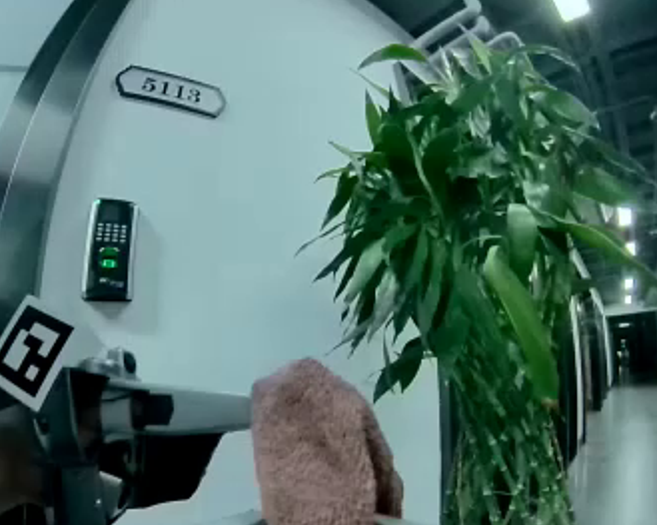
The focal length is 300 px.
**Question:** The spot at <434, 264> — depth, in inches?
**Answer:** 16.3 inches.

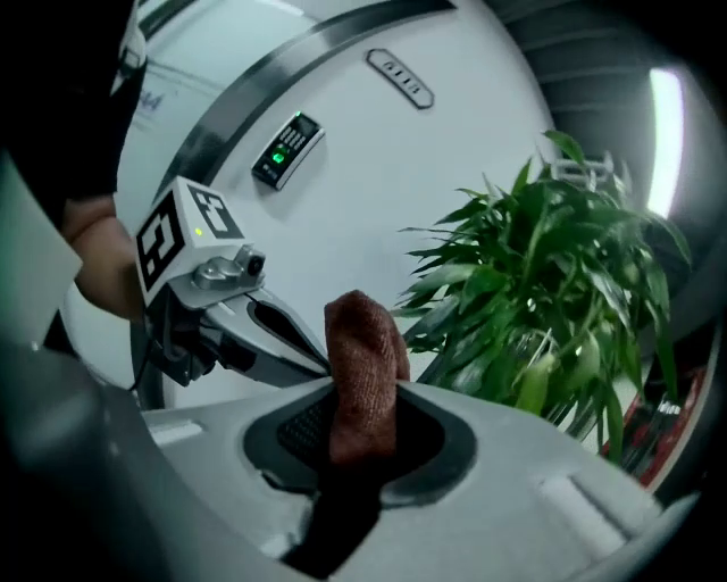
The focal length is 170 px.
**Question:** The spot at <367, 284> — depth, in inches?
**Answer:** 20.6 inches.

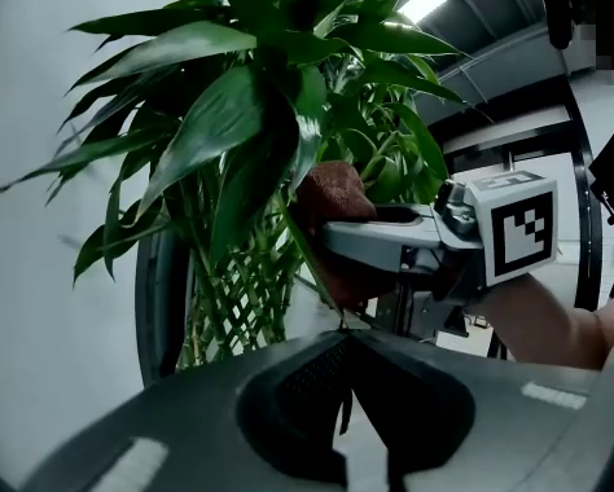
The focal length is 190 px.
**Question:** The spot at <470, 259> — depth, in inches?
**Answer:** 3.8 inches.

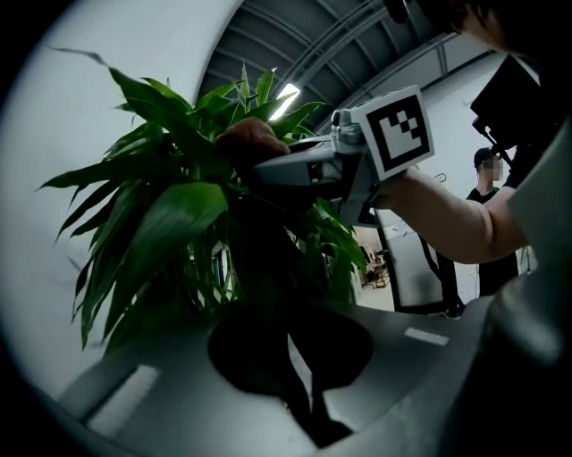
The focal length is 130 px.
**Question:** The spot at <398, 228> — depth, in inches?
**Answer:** 70.0 inches.

